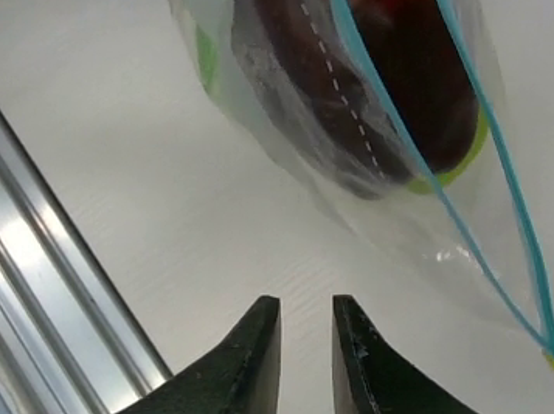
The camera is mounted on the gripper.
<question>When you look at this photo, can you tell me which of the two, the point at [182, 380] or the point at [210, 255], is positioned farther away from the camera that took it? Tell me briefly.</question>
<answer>The point at [210, 255], I'd say.</answer>
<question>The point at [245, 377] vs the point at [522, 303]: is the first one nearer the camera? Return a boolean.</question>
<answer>true</answer>
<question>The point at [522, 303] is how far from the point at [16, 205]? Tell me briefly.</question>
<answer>Somewhere around 32.6 centimetres.</answer>
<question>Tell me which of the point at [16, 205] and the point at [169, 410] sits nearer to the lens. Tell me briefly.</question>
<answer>Pretty sure it's the point at [169, 410].</answer>
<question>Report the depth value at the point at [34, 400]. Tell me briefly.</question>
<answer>The camera is 37.6 centimetres from the point at [34, 400].</answer>
